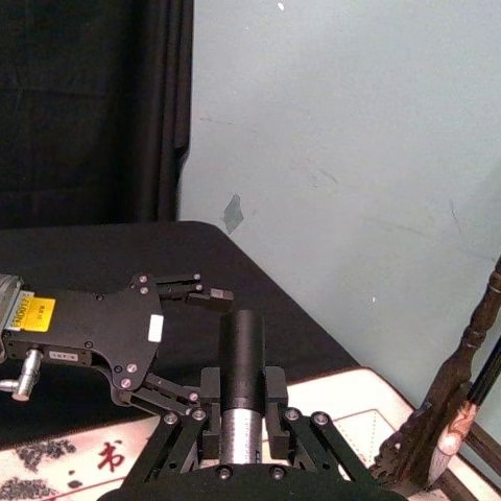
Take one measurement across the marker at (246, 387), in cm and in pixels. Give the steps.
True span ≈ 1.7 cm
Edges: (221, 387), (265, 387)
Apparent span = 265 - 221 = 44 px
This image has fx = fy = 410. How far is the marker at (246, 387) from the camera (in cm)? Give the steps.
Depth = focal length × true span / apparent span = 410 × 1.7 / 44 = 15.8 cm
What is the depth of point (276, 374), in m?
0.16
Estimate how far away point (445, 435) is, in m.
0.26
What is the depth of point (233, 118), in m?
0.71
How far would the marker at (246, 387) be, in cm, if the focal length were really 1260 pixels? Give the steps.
Depth = focal length × true span / apparent span = 1260 × 1.7 / 44 = 48.7 cm
